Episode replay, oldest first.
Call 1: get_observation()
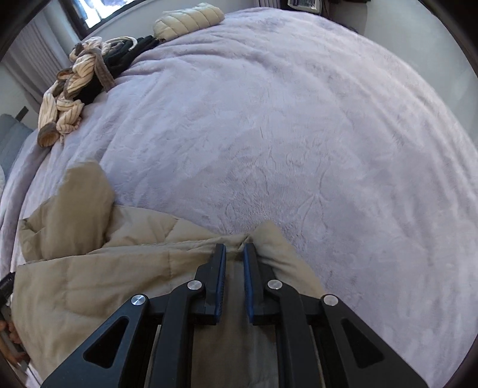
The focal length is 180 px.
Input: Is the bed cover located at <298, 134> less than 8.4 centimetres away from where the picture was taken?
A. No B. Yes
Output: A
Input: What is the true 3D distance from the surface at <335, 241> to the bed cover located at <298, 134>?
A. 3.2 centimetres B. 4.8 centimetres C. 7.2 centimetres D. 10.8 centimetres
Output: D
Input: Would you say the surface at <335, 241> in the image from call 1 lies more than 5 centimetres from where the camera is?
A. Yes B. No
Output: A
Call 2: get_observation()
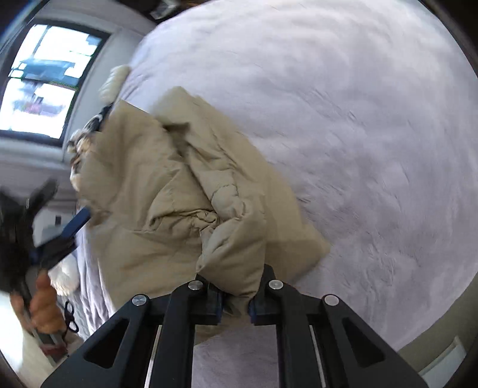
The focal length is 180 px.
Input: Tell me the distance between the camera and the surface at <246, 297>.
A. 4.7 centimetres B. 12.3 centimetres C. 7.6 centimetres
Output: C
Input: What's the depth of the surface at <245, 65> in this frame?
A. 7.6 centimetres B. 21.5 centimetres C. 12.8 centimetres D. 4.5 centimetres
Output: B
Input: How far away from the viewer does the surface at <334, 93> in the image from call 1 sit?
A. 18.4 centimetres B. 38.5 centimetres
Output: A
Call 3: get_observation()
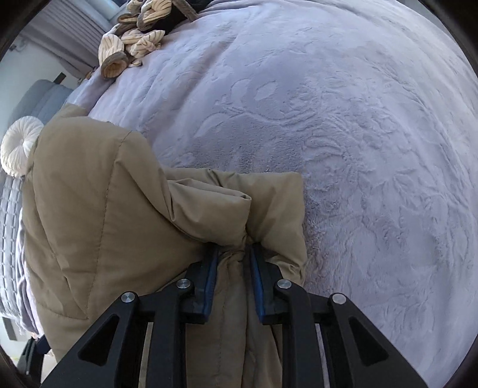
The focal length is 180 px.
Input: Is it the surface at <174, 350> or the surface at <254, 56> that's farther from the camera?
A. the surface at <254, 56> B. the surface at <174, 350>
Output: A
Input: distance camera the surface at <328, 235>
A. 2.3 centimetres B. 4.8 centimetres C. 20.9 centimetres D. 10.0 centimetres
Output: D
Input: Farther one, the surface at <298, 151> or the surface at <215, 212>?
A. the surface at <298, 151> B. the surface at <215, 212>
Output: A
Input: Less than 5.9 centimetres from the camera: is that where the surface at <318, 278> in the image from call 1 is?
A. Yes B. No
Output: B
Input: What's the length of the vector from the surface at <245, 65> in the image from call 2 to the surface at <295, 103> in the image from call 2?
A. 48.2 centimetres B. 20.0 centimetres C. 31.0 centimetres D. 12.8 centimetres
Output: D
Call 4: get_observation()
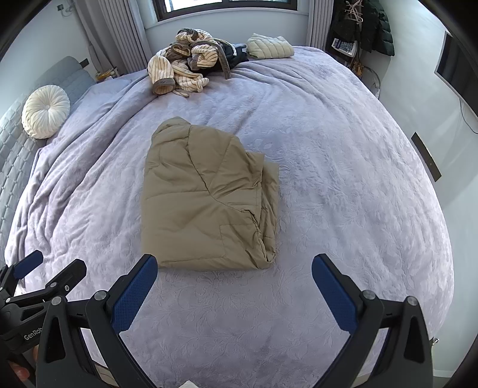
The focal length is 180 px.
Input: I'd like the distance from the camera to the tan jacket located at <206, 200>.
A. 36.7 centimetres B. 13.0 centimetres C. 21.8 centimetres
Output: A
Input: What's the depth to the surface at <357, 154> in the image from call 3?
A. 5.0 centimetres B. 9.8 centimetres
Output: B
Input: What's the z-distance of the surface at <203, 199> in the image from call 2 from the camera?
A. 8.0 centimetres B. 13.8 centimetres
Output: B
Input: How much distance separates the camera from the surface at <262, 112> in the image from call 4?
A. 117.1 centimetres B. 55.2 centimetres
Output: B
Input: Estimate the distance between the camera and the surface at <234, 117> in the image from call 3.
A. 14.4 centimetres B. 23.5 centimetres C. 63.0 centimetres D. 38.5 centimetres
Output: A
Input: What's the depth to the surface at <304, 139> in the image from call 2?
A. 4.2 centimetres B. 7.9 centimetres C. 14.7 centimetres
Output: C
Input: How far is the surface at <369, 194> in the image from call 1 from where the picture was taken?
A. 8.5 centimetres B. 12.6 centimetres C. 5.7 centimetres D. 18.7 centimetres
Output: B
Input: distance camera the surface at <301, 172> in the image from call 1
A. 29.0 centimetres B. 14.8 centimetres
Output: B
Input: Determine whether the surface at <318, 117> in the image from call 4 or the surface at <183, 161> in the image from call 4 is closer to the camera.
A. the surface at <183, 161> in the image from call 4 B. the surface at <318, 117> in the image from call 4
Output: A
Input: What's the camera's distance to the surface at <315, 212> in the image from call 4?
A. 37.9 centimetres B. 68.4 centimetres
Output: A
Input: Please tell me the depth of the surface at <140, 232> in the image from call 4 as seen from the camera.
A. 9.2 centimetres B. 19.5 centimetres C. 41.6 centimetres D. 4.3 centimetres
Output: C
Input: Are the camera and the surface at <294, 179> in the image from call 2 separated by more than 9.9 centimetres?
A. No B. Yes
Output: B
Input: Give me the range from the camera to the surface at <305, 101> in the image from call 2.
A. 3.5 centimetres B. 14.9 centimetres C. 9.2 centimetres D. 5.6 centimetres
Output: B
